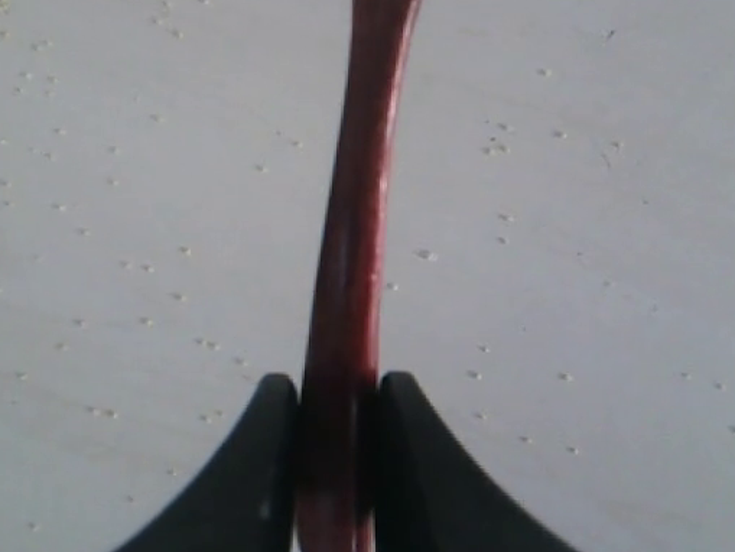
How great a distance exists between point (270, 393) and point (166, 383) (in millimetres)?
133

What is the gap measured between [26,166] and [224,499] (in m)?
0.188

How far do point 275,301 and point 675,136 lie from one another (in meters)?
0.134

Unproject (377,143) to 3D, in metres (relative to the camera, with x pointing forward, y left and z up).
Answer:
(0.109, -0.002, 0.020)

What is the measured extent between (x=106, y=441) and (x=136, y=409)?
0.047 ft

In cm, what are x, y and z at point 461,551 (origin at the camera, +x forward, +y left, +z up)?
(7.1, -0.9, -2.7)

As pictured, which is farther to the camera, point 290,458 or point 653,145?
point 653,145

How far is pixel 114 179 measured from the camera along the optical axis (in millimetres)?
229

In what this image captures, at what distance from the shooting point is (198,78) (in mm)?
227

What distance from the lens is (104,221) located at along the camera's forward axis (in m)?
0.229

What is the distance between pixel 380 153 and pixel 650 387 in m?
0.150

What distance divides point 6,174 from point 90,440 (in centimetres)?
9.1

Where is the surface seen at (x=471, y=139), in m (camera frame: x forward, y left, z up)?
(0.224, -0.033, 0.043)

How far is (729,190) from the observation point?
0.221 meters

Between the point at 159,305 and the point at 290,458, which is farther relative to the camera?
the point at 159,305

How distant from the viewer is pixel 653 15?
22.1 centimetres

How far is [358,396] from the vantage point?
0.369ft

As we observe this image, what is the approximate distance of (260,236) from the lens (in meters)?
0.227

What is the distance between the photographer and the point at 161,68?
0.746 ft

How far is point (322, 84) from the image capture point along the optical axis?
22.5cm

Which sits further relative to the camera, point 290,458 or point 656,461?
point 656,461
